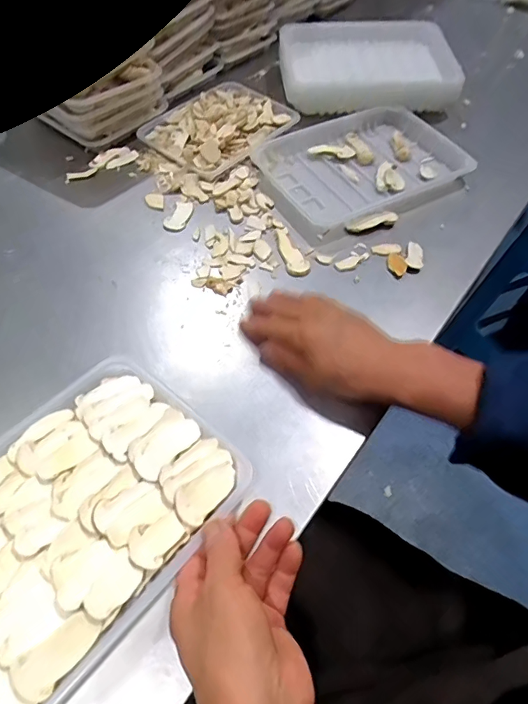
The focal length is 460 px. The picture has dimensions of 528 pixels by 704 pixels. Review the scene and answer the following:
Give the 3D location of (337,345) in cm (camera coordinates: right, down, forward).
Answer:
(5.7, -0.5, 35.6)

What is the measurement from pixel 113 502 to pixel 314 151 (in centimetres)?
46.6

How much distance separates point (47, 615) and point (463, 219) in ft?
1.735

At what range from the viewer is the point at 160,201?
52.1 cm

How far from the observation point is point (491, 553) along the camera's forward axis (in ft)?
3.218

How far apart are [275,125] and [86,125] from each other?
0.229 meters

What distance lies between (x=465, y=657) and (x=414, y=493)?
760 millimetres

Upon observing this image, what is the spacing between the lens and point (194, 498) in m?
0.317

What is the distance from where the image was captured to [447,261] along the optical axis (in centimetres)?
48.3

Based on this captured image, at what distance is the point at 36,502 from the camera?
31.1cm

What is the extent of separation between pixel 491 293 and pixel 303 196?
2.450 feet

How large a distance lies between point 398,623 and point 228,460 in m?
0.200

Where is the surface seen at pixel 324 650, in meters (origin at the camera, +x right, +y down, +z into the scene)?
(0.049, 0.240, 0.371)

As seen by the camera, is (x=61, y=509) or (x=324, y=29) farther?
(x=324, y=29)

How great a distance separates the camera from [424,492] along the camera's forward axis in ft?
3.461

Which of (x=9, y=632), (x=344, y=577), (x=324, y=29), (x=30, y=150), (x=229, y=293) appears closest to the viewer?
(x=9, y=632)

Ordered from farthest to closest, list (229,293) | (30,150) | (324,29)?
(324,29) > (30,150) > (229,293)

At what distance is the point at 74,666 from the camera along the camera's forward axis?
26.5cm

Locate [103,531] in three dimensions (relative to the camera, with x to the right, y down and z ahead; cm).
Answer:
(-10.5, 11.7, 30.1)

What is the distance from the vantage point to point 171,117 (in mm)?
588

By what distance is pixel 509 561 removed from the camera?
0.973 m

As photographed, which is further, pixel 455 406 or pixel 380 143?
pixel 380 143

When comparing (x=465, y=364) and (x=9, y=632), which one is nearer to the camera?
(x=9, y=632)
